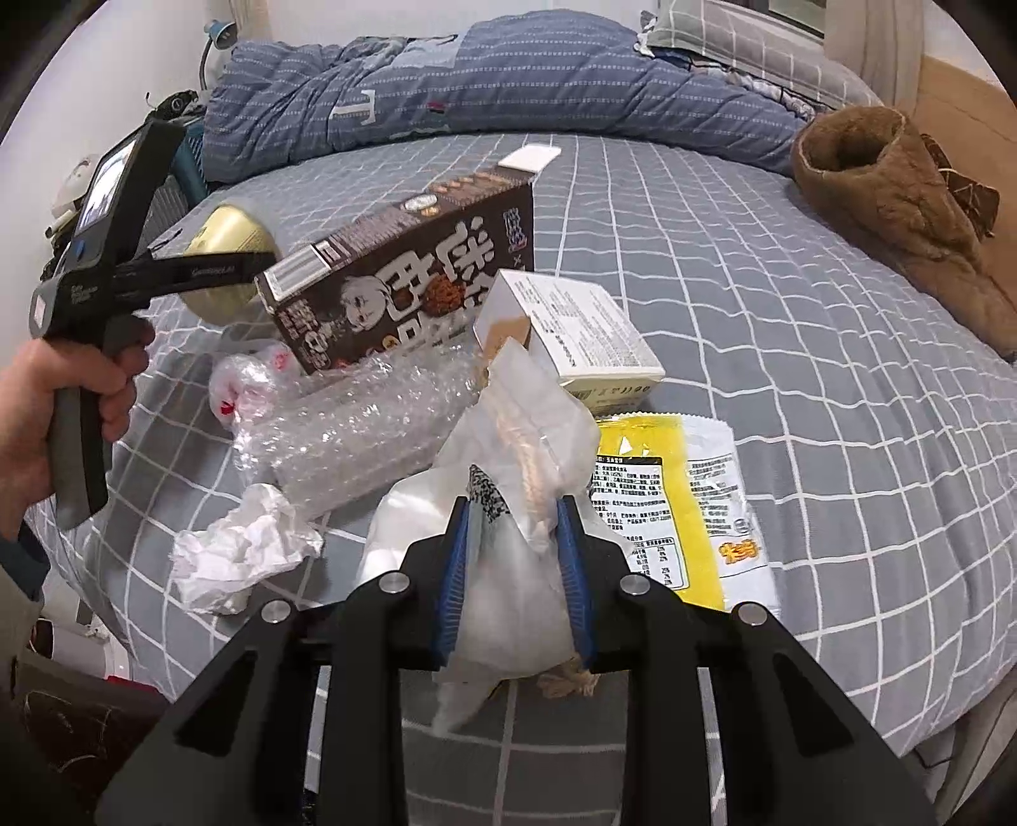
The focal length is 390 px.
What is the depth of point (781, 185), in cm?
52.0
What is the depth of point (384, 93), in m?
0.59
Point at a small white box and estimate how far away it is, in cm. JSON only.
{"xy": [584, 339], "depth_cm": 16.9}
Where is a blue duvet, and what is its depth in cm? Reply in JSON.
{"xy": [414, 93], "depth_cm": 58.1}
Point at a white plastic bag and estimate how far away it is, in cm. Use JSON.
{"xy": [534, 440], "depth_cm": 11.6}
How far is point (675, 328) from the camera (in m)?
0.24
